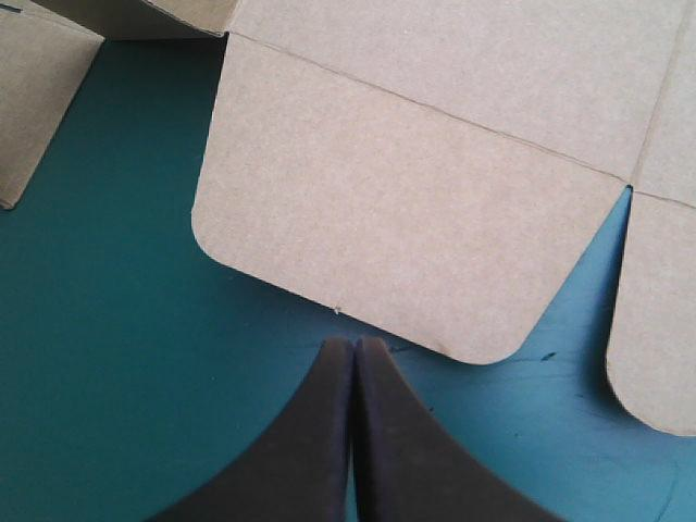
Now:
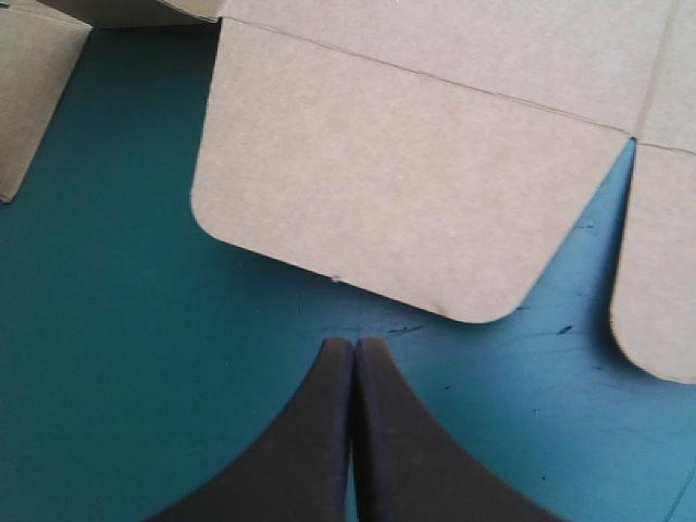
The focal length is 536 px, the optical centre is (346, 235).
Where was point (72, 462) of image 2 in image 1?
[51, 470]
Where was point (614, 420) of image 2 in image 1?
[595, 447]
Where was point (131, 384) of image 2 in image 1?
[115, 393]
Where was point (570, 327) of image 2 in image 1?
[555, 355]
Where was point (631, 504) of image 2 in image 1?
out of view
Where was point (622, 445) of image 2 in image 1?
[601, 472]
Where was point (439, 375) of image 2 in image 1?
[426, 397]
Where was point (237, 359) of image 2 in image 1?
[225, 372]
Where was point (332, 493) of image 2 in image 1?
on the gripper
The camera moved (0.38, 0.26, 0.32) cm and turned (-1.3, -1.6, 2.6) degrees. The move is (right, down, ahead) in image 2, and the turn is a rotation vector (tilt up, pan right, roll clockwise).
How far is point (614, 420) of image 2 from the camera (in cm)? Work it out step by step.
In image 1: (595, 447)
Lens distortion: small
Corrected for the turn = (595, 447) rotated by (1.3, 1.6, -2.6) degrees = (620, 424)
Parallax in x = 620 - 614 = 6 px, too small to triangulate
Estimated depth ≈ 19.5 cm
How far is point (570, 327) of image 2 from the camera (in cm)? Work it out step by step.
In image 1: (555, 355)
Lens distortion: small
Corrected for the turn = (555, 355) rotated by (1.3, 1.6, -2.6) degrees = (576, 334)
Parallax in y = 334 - 327 = 7 px, too small to triangulate
Estimated depth ≈ 20.4 cm
